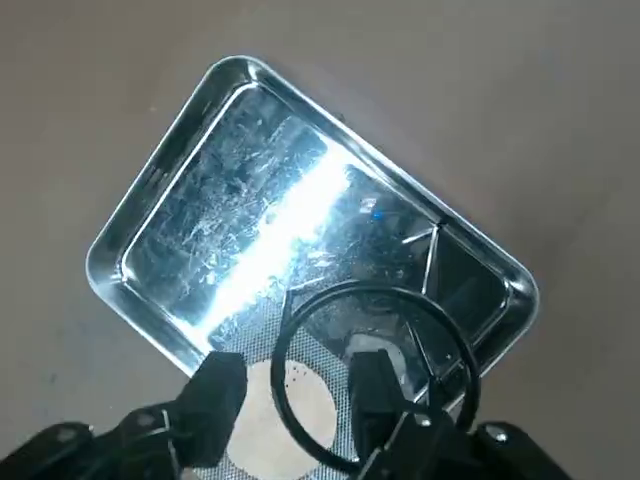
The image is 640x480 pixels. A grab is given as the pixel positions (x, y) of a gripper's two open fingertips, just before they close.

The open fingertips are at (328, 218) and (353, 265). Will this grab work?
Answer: No

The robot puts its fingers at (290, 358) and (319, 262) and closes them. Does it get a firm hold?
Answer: Yes

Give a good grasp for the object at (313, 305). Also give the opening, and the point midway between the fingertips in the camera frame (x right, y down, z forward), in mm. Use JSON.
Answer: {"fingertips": [[286, 339], [368, 279]], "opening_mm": 61, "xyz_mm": [2, 39, 227]}

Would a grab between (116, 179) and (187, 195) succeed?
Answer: Yes

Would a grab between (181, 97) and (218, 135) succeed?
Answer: Yes

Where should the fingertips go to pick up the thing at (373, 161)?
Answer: [[313, 148], [352, 102]]

